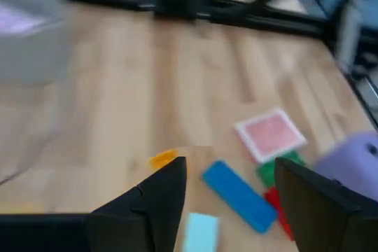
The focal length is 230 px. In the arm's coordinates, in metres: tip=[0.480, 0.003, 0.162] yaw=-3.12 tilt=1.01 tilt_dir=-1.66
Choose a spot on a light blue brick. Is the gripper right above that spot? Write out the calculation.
Light blue brick: at (199, 231)
Where the gripper would land: (196, 237)
Gap right in the picture ≈ 0.003 m
Gap up in the picture ≈ 0.005 m
Picture right, in the arm's axes = (cos(yaw), sin(yaw)) = (cos(-3.12), sin(-3.12)) = (-1.000, -0.022)
Picture up, in the arm's axes = (-sin(yaw), cos(yaw)) = (0.022, -1.000)
Move = gap right × picture right + gap up × picture up = 0.003 × (-1.000, -0.022) + 0.005 × (0.022, -1.000) = (-0.003, -0.005) m
Goal = tip + move = (0.480, 0.003) + (-0.003, -0.005) = (0.477, -0.002) m
Length of the move = √((-0.003)² + (-0.005)²) = 0.006 m
Lined up (within 0.02 m)? 0.006 < 0.02, so yes
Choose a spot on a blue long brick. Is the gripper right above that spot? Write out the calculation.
Blue long brick: at (239, 196)
Where the gripper would land: (196, 237)
Gap right in the picture ≈ 0.050 m
Gap up in the picture ≈ 0.048 m
Picture right, in the arm's axes = (cos(yaw), sin(yaw)) = (cos(-3.12), sin(-3.12)) = (-1.000, -0.022)
Picture up, in the arm's axes = (-sin(yaw), cos(yaw)) = (0.022, -1.000)
Move = gap right × picture right + gap up × picture up = 0.050 × (-1.000, -0.022) + 0.048 × (0.022, -1.000) = (-0.049, -0.049) m
Goal = tip + move = (0.480, 0.003) + (-0.049, -0.049) = (0.431, -0.046) m
Length of the move = √((-0.049)² + (-0.049)²) = 0.069 m
Lined up (within 0.02 m)? 0.069 ≥ 0.02, so no
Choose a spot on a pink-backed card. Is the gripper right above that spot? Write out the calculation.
Pink-backed card: at (269, 133)
Where the gripper would land: (196, 237)
Gap right in the picture ≈ 0.099 m
Gap up in the picture ≈ 0.141 m
Picture right, in the arm's axes = (cos(yaw), sin(yaw)) = (cos(-3.12), sin(-3.12)) = (-1.000, -0.022)
Picture up, in the arm's axes = (-sin(yaw), cos(yaw)) = (0.022, -1.000)
Move = gap right × picture right + gap up × picture up = 0.099 × (-1.000, -0.022) + 0.141 × (0.022, -1.000) = (-0.096, -0.143) m
Goal = tip + move = (0.480, 0.003) + (-0.096, -0.143) = (0.384, -0.140) m
Length of the move = √((-0.096)² + (-0.143)²) = 0.172 m
Lined up (within 0.02 m)? 0.172 ≥ 0.02, so no
